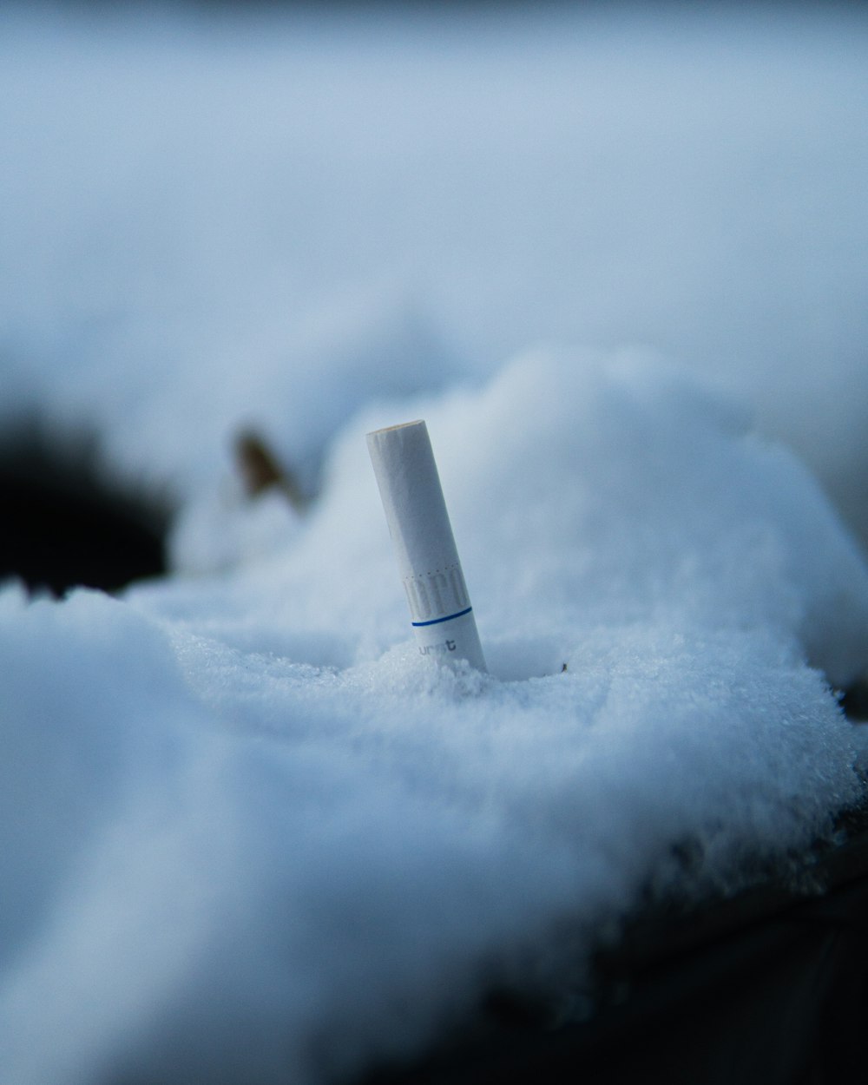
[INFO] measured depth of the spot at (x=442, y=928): 3.7 inches
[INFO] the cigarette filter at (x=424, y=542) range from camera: 4.8 inches
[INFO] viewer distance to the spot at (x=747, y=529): 6.4 inches
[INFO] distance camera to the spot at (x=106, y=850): 3.9 inches
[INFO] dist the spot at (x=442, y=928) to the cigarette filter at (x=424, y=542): 1.8 inches
